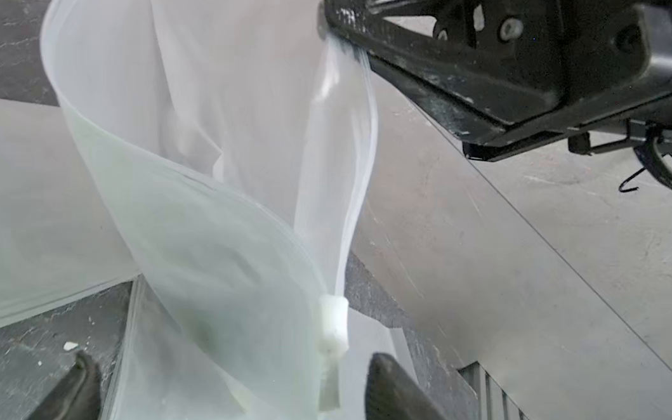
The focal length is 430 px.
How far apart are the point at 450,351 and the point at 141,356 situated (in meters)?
0.522

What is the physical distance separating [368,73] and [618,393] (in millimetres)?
672

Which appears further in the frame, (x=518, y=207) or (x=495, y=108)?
(x=518, y=207)

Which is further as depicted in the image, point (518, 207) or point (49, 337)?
point (518, 207)

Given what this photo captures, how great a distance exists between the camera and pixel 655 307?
0.632 metres

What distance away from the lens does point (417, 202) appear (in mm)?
656

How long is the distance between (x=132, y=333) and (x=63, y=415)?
256 millimetres

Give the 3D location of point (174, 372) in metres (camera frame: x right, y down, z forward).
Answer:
(-0.121, 0.112, 0.316)

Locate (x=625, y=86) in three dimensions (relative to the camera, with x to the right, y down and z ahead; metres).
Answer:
(0.078, -0.034, 0.140)

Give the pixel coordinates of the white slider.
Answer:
[333, 321]

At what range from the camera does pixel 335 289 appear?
5.00 inches

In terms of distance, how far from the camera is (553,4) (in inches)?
6.15

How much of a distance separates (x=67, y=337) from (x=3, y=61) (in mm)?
260

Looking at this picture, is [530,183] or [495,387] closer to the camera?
[530,183]

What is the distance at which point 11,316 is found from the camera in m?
0.243

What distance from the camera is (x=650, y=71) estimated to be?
13.4cm

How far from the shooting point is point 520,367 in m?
0.703

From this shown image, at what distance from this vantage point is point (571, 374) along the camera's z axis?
2.257 feet
